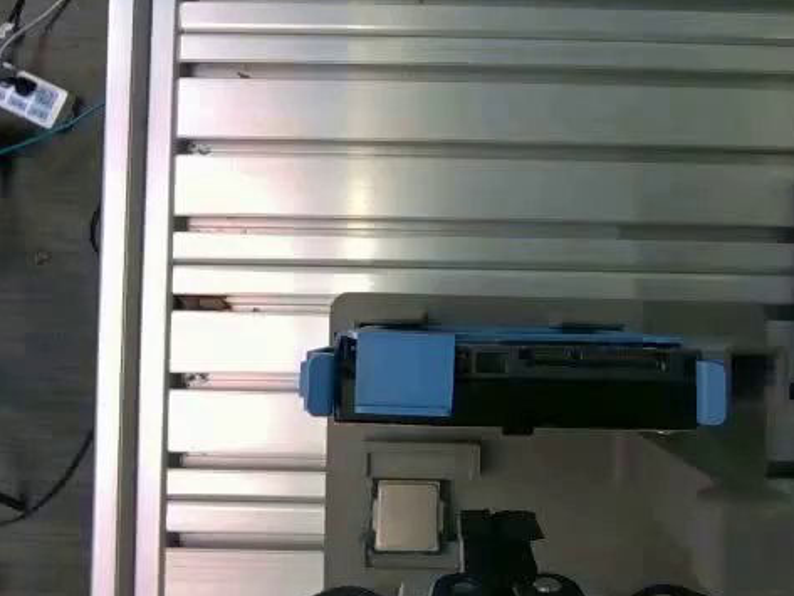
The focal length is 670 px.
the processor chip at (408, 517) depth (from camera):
31.8 cm
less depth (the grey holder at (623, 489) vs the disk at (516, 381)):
the disk
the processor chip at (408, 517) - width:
3.5 cm
